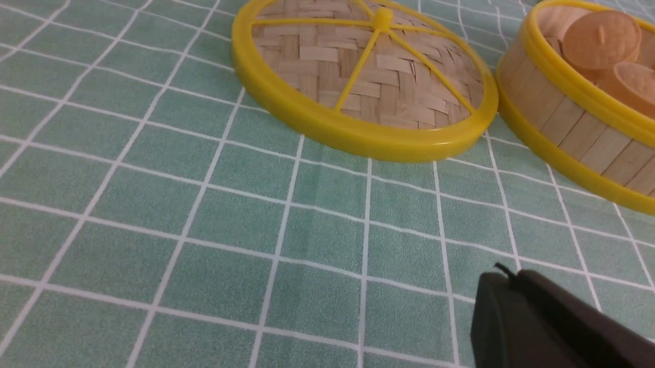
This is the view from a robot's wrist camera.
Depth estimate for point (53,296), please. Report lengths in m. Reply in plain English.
The depth is 0.202 metres.

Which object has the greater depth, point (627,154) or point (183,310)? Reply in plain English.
Point (627,154), I'd say.

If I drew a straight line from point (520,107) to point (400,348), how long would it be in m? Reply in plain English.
About 0.235 metres, straight-line.

